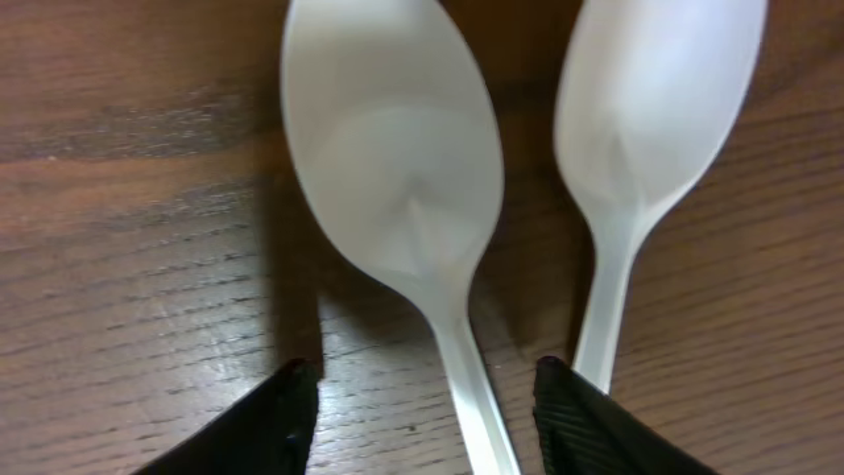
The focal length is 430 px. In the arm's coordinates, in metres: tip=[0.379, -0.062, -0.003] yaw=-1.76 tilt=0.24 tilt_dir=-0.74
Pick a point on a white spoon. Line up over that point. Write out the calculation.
White spoon: at (661, 61)
Spot straight below the gripper: (412, 369)
Offset right in the image ≈ 0.046 m
Offset up in the image ≈ 0.070 m
Image right, in the arm's axes = (cos(yaw), sin(yaw)) = (cos(-1.76), sin(-1.76)) = (-0.188, -0.982)
Image up, in the arm's axes = (-sin(yaw), cos(yaw)) = (0.982, -0.188)
Move = offset right × image right + offset up × image up = 0.046 × (-0.188, -0.982) + 0.070 × (0.982, -0.188) = (0.060, -0.058) m
Target = tip + move = (0.379, -0.062) + (0.060, -0.058) = (0.439, -0.120) m
Length of the move = √(0.060² + (-0.058)²) = 0.083 m
Lined up to begin with (within 0.02 m)? 0.083 ≥ 0.02, so no
